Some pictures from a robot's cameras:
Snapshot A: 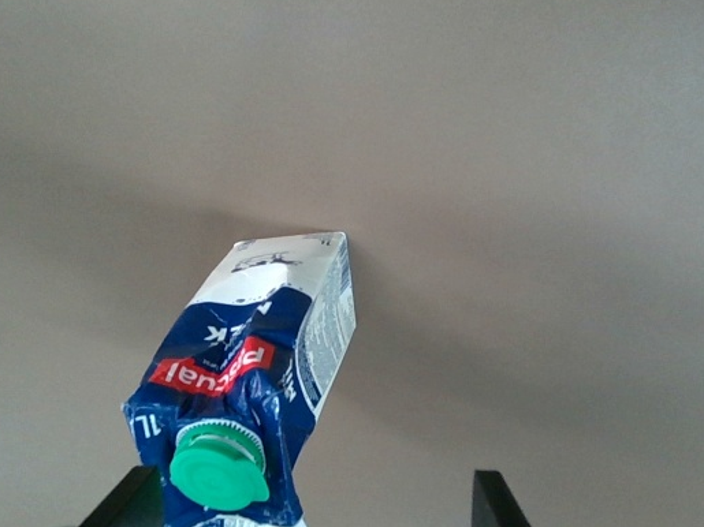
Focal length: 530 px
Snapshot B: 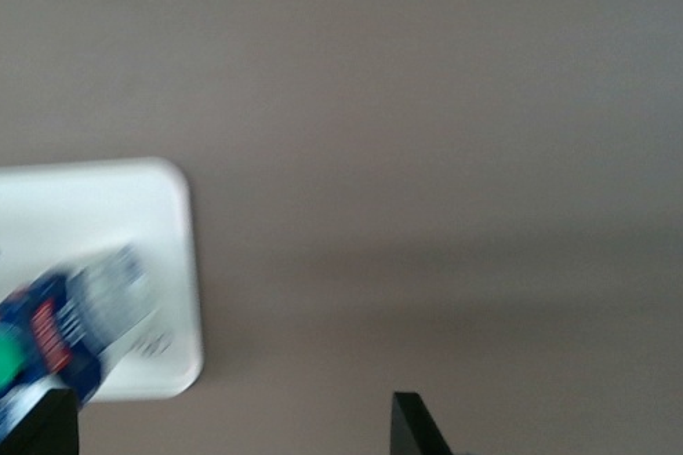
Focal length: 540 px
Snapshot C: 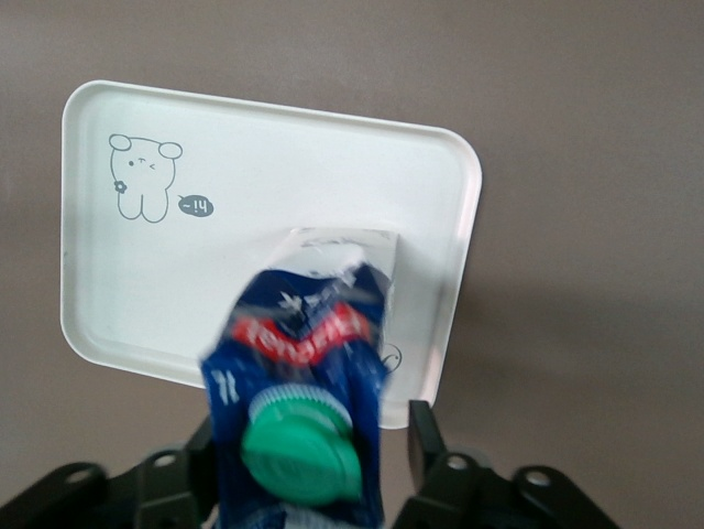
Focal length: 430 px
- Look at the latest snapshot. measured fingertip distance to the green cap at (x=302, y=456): 5.9 cm
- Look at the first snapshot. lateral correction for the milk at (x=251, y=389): left 2.5 cm
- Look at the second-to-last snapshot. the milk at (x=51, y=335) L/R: left
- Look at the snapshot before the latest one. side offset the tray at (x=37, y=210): left 21.2 cm
